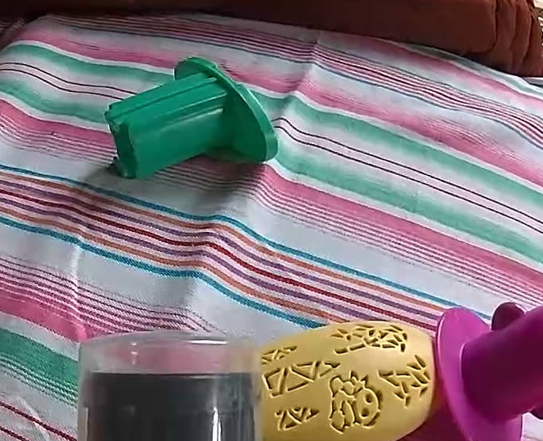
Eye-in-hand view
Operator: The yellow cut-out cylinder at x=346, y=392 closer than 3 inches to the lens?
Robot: No
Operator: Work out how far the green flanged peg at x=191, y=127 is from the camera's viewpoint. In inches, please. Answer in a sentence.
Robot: Relative to the camera, the green flanged peg at x=191, y=127 sits at a depth of 8.2 inches.
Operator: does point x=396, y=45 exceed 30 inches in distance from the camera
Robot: No
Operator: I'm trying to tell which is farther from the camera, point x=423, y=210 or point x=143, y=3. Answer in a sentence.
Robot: Out of point x=423, y=210 and point x=143, y=3, the one further from the camera is point x=143, y=3.
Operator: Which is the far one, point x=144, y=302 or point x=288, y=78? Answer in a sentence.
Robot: Comparing how far point x=144, y=302 and point x=288, y=78 are from the camera, the farther is point x=288, y=78.
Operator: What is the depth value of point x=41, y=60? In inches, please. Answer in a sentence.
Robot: The camera is separated from point x=41, y=60 by 10.7 inches.
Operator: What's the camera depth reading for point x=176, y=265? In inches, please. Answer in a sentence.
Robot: The distance from the camera to point x=176, y=265 is 7.2 inches.
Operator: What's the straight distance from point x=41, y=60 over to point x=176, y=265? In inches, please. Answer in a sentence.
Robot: As the crow flies, point x=41, y=60 to point x=176, y=265 is 7.2 inches.
